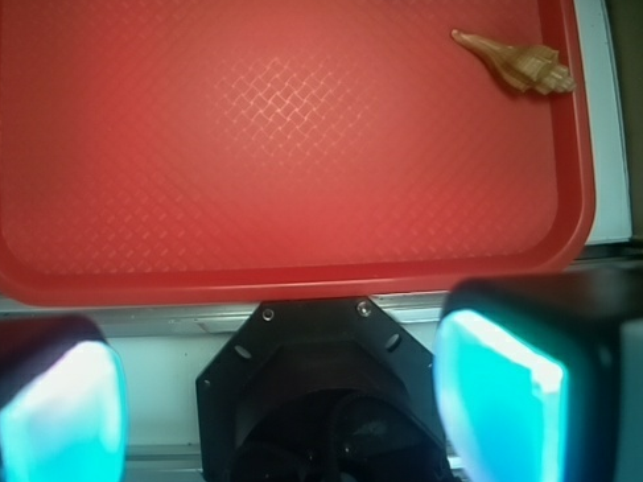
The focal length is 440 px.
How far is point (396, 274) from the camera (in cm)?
29.5
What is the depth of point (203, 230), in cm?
30.0
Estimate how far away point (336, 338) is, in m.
0.285
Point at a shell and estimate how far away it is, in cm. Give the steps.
Pixel: (519, 64)
Edge pixels: (508, 86), (515, 46)
Span in the image = √((515 - 508)² + (86 - 46)²) = 41 px
Physical span ≈ 2.9 cm
Depth = focal length · physical span / span in the image = 440 · 2.9 / 41 = 31.1 cm
